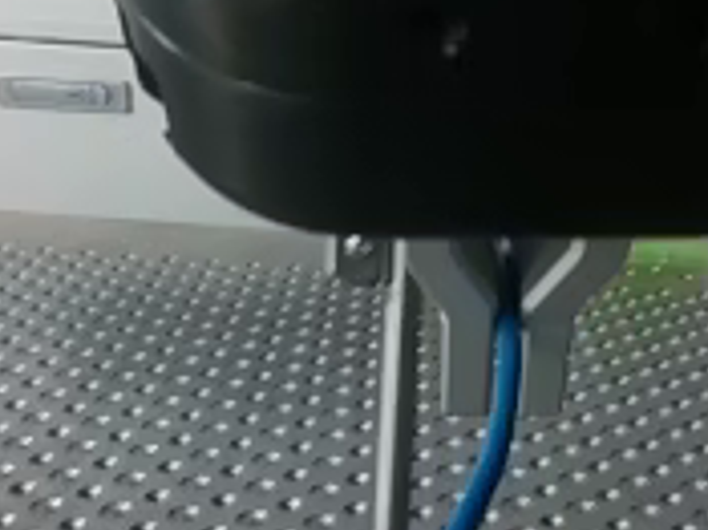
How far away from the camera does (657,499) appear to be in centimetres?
38.3

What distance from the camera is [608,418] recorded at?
1.453 ft

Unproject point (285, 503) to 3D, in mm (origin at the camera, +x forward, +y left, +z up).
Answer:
(371, 21, -73)

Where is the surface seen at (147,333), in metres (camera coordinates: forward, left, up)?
(0.501, 0.084, -0.028)

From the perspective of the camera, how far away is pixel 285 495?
374 millimetres

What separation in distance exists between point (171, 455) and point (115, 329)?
0.399 feet

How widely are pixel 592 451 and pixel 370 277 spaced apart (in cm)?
19.7

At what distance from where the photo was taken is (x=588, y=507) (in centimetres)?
37.8

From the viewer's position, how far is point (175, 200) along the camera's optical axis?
3.675ft

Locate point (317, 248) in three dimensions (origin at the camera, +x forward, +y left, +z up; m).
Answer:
(0.630, 0.019, 0.008)

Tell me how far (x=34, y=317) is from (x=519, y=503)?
0.768ft

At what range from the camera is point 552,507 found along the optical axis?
374 mm

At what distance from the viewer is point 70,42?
1089 mm

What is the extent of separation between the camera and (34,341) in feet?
1.600

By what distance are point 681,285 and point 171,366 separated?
270mm

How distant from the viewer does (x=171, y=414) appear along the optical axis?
1.400ft
